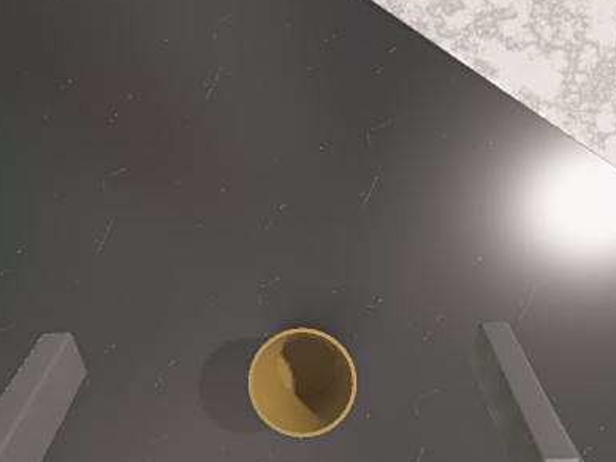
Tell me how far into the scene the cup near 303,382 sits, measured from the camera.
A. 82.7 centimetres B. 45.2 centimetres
B
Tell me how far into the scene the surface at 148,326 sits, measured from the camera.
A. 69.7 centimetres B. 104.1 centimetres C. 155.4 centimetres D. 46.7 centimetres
D
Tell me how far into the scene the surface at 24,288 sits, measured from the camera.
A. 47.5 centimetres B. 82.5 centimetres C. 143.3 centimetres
A
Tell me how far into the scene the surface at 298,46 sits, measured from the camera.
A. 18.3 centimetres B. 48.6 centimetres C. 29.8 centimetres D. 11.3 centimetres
B
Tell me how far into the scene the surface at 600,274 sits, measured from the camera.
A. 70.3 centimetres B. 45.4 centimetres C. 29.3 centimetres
B
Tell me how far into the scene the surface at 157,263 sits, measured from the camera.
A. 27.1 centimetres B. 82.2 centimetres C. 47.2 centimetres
C
